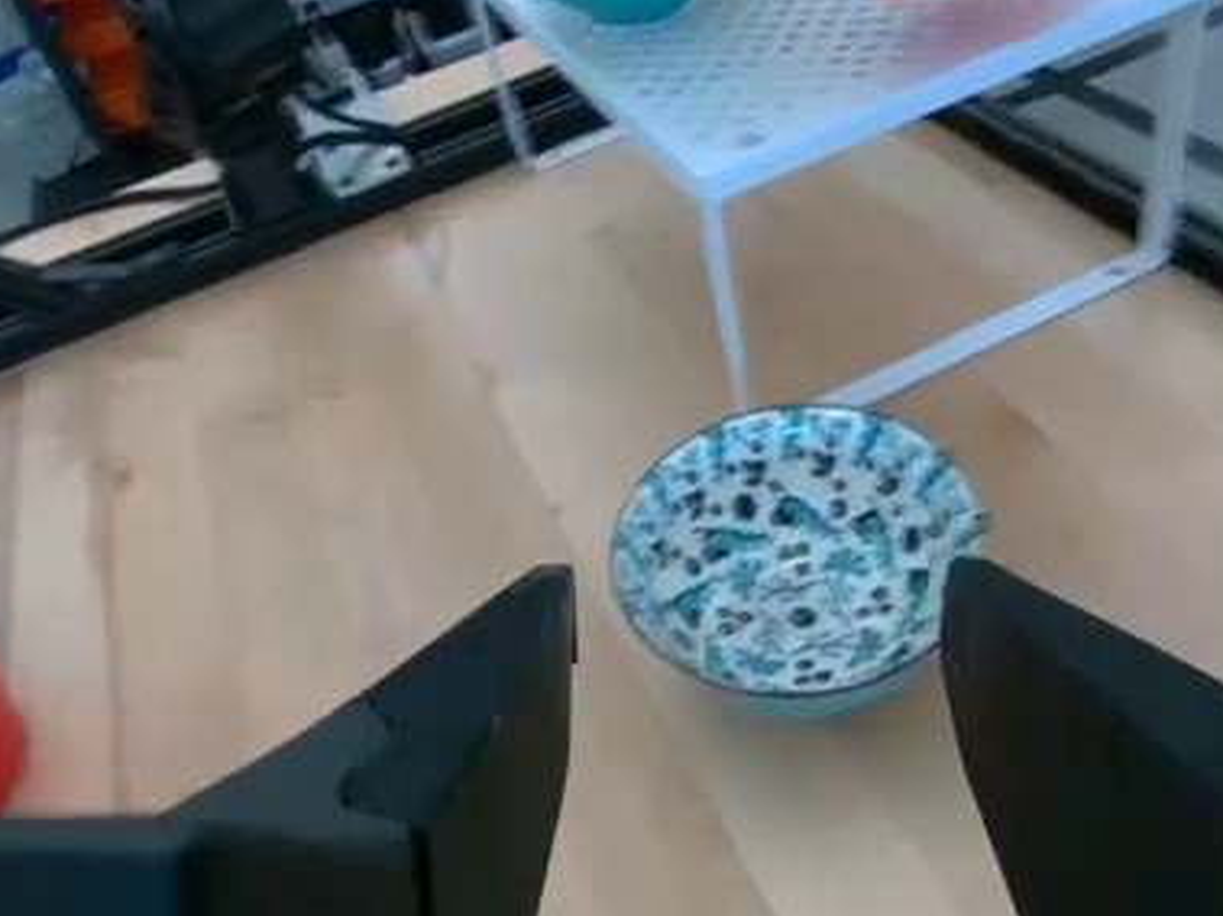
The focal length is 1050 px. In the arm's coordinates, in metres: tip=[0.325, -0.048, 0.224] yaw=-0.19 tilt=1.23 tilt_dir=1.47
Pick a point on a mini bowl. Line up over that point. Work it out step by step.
Mini bowl: pixel (797, 525)
Where the gripper would land: below the picture
Gap right in the picture ≈ -0.004 m
Gap up in the picture ≈ 0.194 m
Picture right, in the arm's axes = (cos(yaw), sin(yaw)) = (cos(-0.19), sin(-0.19)) = (0.982, -0.189)
Picture up, in the arm's axes = (-sin(yaw), cos(yaw)) = (0.189, 0.982)
Move = gap right × picture right + gap up × picture up = -0.004 × (0.982, -0.189) + 0.194 × (0.189, 0.982) = (0.033, 0.191) m
Target = tip + move = (0.325, -0.048) + (0.033, 0.191) = (0.358, 0.143) m
Length of the move = √(0.033² + 0.191²) = 0.194 m
Lined up before moving (within 0.02 m)? 0.194 ≥ 0.02, so no
